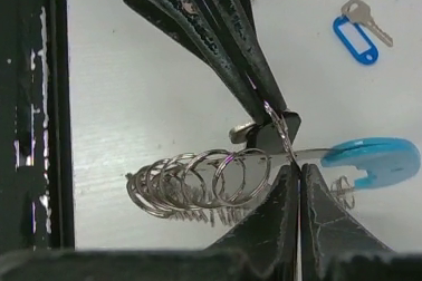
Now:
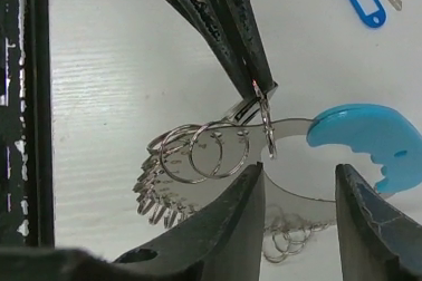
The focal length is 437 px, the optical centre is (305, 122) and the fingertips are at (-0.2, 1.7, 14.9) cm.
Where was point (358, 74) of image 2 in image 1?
[357, 108]
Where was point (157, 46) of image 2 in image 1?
[167, 99]
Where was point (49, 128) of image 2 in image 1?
[71, 183]
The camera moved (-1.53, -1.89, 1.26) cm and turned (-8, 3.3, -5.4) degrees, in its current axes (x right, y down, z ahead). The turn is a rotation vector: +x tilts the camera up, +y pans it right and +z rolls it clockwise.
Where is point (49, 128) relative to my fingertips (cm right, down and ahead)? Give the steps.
Match in image 1: (71, 183)
Lens distortion: small
Corrected for the turn = (71, 183) rotated by (8, -3.3, 5.4) degrees = (37, 99)
Shift in y = 99 - 128 = -29 px
Pixels from centre = 99 - 122 = -23 px
Depth = (focal length * move down - pixels from centre * move ahead) / shift = (437 * (-1.89) - (-23) * 1.26) / (-29) = (-825.93 - (-28.98)) / (-29) = -796.95 / (-29) = 27.5 cm
Right of the camera ~ -16.3 cm
Down from the camera ~ 0.4 cm
Offset = (right, down, depth) - fingertips = (-16.3, 0.4, 27.5) - (-0.2, 1.7, 14.9) = (-16.1, -1.3, 12.6) cm
Would closing now pinch that exact spot? no
